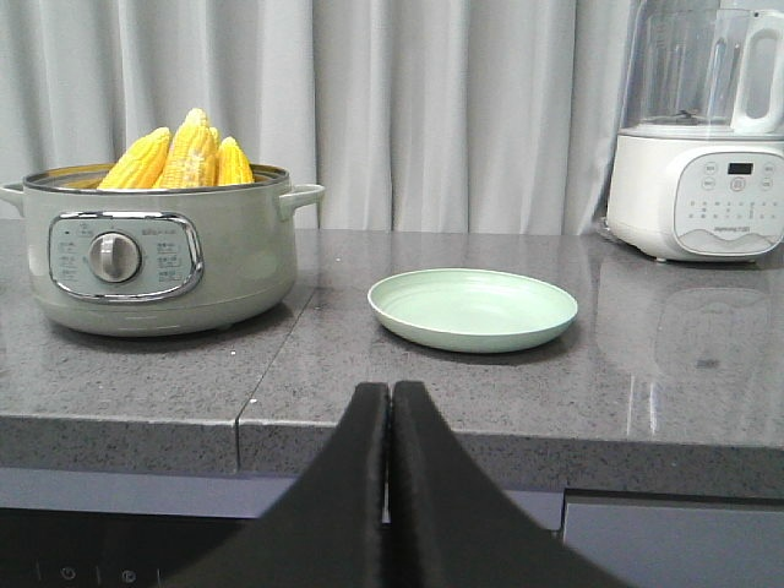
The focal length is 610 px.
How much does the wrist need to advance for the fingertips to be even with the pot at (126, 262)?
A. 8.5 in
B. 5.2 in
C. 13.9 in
C
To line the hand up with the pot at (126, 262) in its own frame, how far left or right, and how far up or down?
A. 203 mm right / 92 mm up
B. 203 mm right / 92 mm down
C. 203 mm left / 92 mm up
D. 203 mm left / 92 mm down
D
